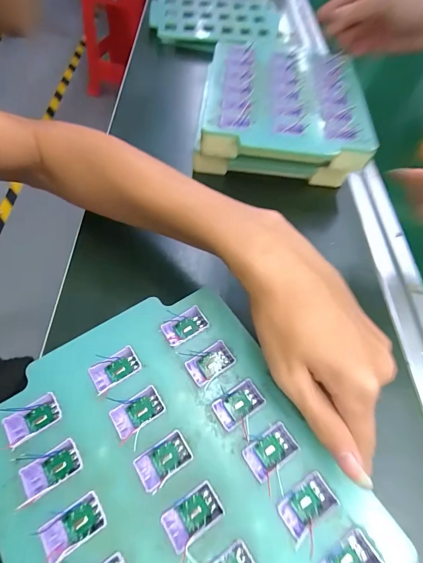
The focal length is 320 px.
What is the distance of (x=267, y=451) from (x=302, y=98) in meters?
0.349

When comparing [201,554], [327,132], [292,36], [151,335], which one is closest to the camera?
[201,554]

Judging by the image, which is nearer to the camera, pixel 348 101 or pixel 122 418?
pixel 122 418

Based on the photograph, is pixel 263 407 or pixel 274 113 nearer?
pixel 263 407

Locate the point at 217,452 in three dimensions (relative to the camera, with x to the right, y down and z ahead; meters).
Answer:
(0.004, 0.102, 0.189)

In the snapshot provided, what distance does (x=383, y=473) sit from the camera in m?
0.245

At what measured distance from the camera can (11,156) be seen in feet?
0.846

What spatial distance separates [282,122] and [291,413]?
281 mm

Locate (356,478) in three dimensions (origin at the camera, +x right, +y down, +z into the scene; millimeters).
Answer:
(76, 104, 168)

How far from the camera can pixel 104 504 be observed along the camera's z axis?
17.7cm

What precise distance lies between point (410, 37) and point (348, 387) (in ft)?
1.617

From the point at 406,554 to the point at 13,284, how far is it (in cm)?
112.0

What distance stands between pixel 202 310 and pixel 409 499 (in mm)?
204

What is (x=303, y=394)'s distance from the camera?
0.176 metres

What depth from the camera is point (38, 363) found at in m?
0.212

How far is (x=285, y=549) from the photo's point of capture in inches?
6.55

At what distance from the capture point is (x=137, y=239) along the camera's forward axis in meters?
0.338

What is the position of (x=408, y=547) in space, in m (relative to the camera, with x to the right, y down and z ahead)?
(0.105, 0.142, 0.169)

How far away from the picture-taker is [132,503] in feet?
0.578

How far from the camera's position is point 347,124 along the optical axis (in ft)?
1.085

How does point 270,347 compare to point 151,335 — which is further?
point 151,335

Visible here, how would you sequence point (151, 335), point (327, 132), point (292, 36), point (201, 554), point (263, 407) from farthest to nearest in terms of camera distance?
point (292, 36) → point (327, 132) → point (151, 335) → point (263, 407) → point (201, 554)

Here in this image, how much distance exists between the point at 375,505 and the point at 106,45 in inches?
82.14
